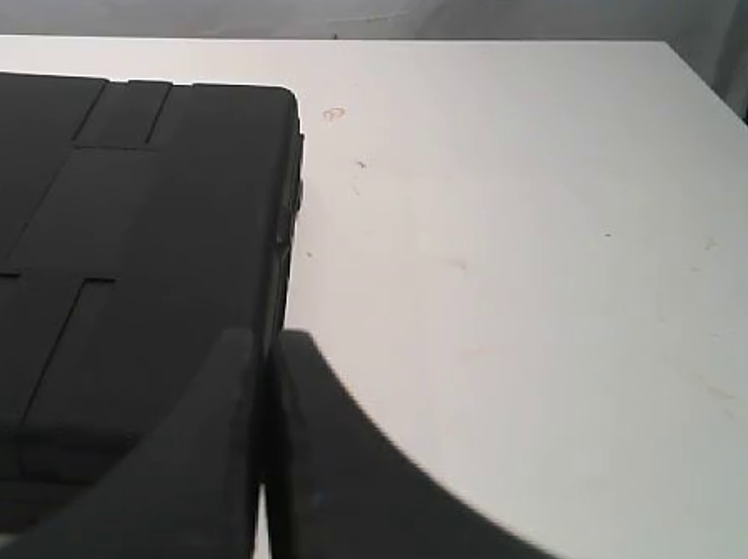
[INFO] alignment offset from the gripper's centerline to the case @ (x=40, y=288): left by 8.4 cm and down by 7.3 cm
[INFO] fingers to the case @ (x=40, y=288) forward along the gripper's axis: 19.7 cm
